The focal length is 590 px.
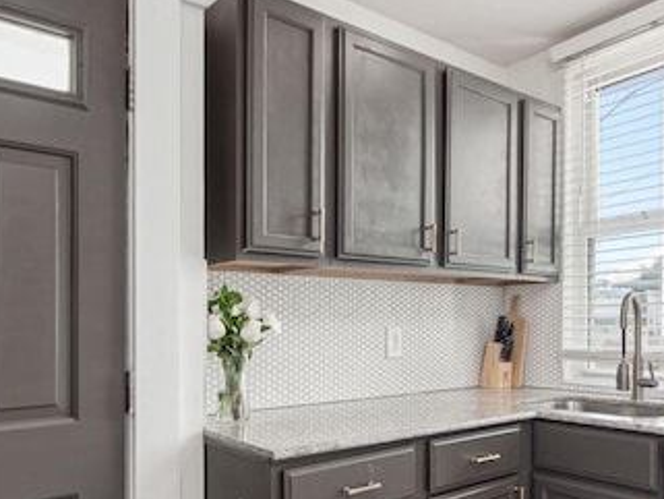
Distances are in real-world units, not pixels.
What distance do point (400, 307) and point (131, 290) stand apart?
1282 mm

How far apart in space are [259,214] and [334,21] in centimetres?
74

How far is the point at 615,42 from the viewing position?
8.73ft

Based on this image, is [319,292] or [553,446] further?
[319,292]

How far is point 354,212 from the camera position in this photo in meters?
2.09

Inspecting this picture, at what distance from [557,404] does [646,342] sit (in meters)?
0.49

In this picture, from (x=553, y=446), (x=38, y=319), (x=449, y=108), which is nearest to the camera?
(x=38, y=319)

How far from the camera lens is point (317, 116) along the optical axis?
6.58 feet

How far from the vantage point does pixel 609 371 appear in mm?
2580

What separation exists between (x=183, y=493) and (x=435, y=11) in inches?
88.4

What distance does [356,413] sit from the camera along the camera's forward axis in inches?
83.1

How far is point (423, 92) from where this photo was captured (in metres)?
2.31

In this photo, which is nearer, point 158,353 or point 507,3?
point 158,353

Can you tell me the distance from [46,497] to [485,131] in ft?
6.72

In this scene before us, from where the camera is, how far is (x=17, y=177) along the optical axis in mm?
1624

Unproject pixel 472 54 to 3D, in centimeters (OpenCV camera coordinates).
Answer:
(75, -101, 313)

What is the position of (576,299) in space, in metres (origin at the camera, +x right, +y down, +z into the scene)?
(1.20, 0.25, 2.77)

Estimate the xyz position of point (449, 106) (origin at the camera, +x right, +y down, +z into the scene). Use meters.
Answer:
(0.48, -0.57, 2.37)

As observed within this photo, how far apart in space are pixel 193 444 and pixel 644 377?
1817mm

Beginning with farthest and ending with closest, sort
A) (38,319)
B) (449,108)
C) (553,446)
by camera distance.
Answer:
(449,108) > (553,446) > (38,319)

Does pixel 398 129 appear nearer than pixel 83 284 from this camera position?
No

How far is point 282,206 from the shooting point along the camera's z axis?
1.92 metres

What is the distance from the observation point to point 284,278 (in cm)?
232
